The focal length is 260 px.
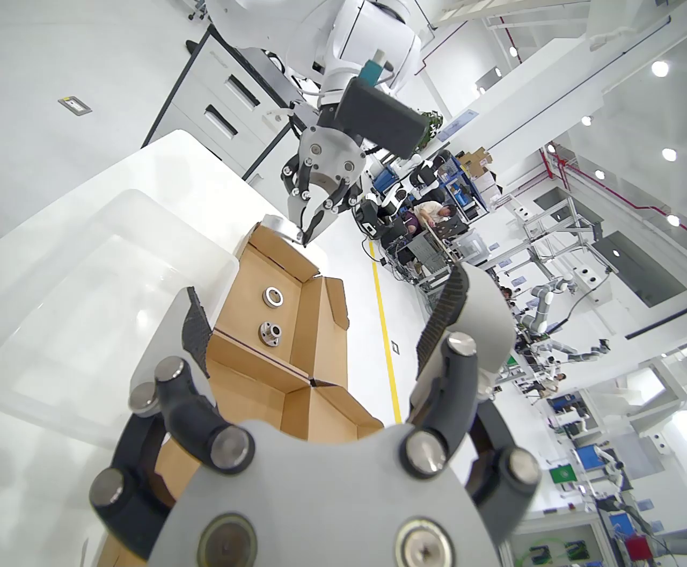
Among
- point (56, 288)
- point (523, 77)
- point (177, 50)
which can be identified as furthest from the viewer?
point (523, 77)

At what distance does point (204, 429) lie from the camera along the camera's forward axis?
0.064 metres

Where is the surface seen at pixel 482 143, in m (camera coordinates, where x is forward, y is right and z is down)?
(4.348, 2.585, -2.270)

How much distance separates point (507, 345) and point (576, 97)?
5.995 meters

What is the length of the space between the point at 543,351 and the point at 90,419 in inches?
205.22

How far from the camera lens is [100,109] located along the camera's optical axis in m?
1.594

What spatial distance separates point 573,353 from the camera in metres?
4.021

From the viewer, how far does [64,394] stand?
274 millimetres

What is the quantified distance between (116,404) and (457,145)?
5.326m

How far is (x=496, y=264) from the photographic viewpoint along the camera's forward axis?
4809 mm

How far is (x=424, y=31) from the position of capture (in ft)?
18.366

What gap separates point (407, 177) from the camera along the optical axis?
162.33 inches

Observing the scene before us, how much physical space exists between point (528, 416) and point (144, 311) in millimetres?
7236

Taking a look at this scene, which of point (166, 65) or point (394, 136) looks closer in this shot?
point (394, 136)

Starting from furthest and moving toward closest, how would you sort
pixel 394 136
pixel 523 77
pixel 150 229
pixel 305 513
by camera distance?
pixel 523 77 > pixel 150 229 > pixel 394 136 > pixel 305 513

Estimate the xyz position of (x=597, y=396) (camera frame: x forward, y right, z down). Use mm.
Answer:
(4929, 5513, 2550)

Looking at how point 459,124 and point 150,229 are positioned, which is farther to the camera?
point 459,124

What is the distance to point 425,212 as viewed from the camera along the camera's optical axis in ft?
14.418

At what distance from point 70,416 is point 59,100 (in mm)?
2093

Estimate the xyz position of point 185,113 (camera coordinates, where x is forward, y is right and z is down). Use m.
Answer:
(0.929, -0.542, -0.589)

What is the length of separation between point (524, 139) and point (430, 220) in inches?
85.29

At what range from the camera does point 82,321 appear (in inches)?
12.71

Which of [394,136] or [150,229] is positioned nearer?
[394,136]
